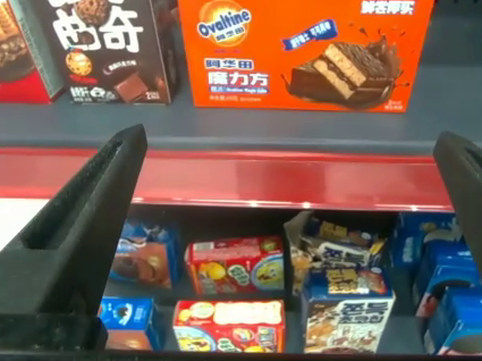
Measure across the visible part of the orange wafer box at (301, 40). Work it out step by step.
Physical size ≈ 17.1 cm
Edge pixels: (184, 40), (423, 40)
Size in pixels = 423 − 184 = 239 px
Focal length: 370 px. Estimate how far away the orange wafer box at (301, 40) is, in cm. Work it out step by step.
Distance = focal length × physical size ÷ size in pixels = 370 × 17.1 ÷ 239 = 26.5 cm
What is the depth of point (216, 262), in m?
0.576
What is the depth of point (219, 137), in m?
0.269
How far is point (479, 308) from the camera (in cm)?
47.1
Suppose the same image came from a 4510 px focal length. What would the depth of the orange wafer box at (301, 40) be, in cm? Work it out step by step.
Distance = focal length × physical size ÷ size in pixels = 4510 × 17.1 ÷ 239 = 322.7 cm
